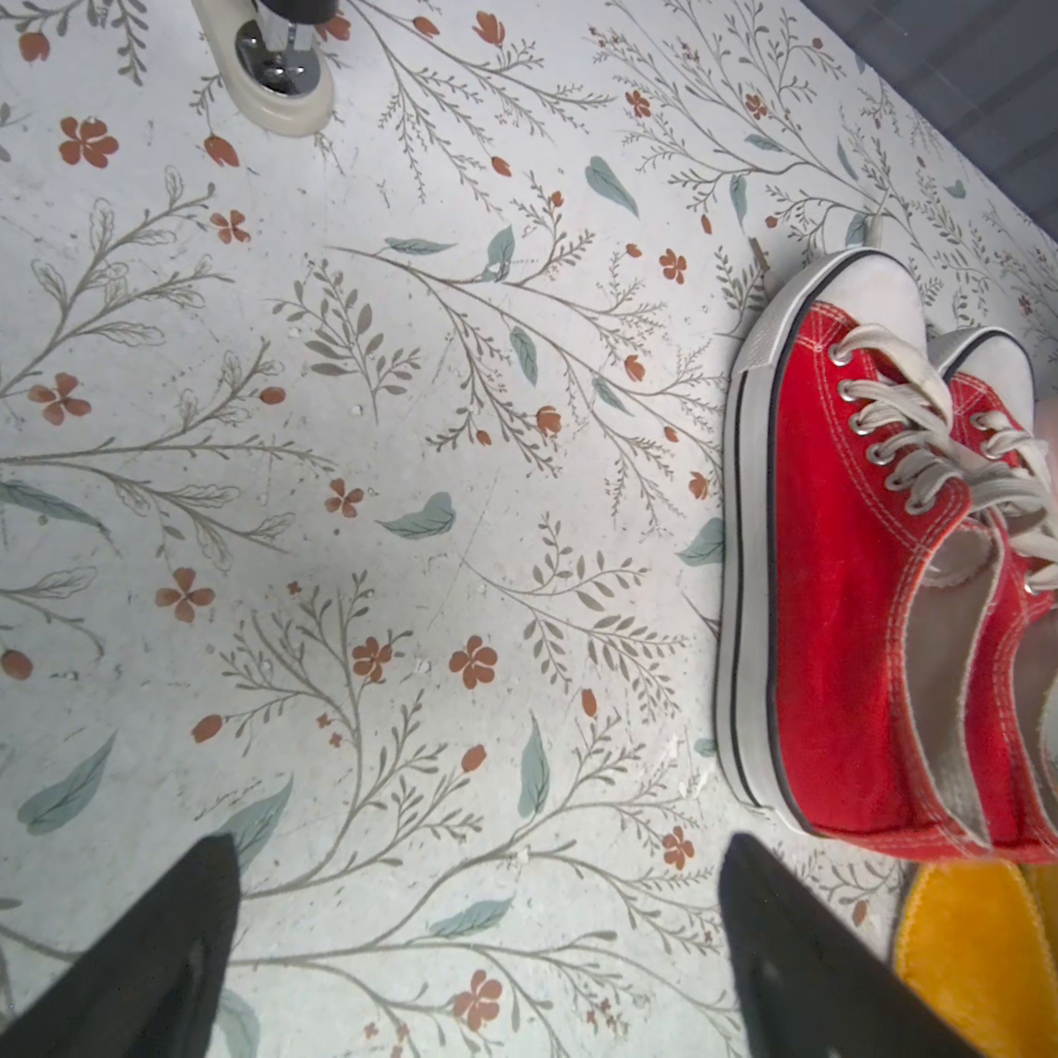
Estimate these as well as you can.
(1) Would cropping away the right half of this picture keep the shoe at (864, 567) in view?
Solution: no
(2) If air were blown at the fuzzy yellow insole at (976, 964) from the photo's middle outward, which way would the fuzzy yellow insole be pushed, right or left?
Solution: right
